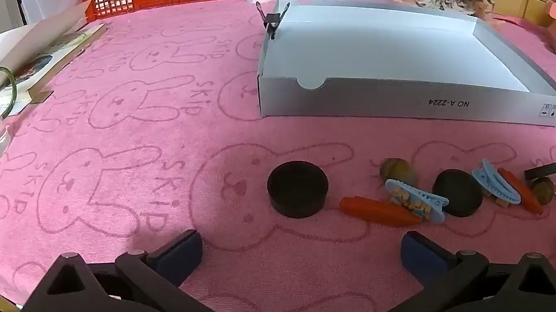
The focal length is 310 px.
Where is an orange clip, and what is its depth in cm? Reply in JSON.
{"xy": [375, 212], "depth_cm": 16.3}
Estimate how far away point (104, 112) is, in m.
0.246
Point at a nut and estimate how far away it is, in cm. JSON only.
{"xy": [397, 171], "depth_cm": 17.6}
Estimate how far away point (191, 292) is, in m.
0.136
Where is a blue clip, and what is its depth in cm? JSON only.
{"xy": [417, 200], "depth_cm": 16.0}
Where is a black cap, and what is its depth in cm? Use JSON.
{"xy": [298, 194], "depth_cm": 16.7}
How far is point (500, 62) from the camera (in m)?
0.331
